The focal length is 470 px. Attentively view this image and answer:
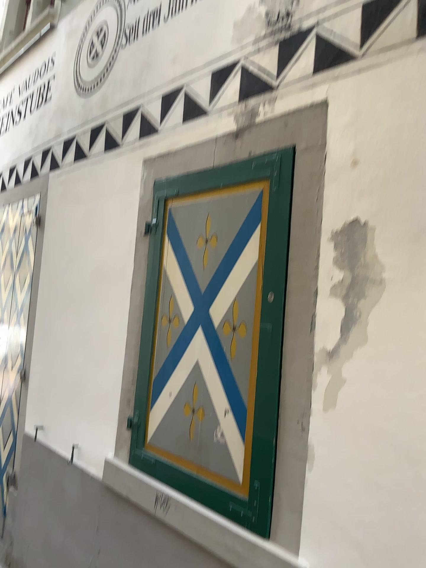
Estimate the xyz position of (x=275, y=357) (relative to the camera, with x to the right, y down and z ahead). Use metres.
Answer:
(0.24, 0.31, 1.83)

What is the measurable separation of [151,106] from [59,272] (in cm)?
135

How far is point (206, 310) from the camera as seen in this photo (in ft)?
7.09

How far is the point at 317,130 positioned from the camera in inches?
71.3

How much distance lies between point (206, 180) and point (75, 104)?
181 cm

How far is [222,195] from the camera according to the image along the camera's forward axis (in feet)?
7.18

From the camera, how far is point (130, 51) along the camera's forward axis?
9.86 feet

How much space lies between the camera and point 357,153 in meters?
1.67

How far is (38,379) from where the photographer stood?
3381 millimetres

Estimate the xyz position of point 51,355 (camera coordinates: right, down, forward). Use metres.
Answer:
(-1.12, 0.53, 3.28)

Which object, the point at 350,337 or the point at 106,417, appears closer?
the point at 350,337

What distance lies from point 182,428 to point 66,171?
85.9 inches

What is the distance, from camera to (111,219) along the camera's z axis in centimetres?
288

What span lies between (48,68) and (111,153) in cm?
182

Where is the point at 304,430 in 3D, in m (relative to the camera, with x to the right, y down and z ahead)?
(0.33, 0.55, 1.70)

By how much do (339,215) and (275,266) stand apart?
0.33 metres

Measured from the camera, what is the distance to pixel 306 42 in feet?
6.25

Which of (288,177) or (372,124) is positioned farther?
(288,177)

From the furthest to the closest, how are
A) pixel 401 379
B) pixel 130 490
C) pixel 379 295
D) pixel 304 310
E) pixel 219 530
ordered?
pixel 130 490 → pixel 219 530 → pixel 304 310 → pixel 379 295 → pixel 401 379

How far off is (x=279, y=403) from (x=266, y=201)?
0.81m

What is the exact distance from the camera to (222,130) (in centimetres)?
223

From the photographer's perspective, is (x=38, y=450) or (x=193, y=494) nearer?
(x=193, y=494)

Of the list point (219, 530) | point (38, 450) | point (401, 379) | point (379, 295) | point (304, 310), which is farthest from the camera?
point (38, 450)
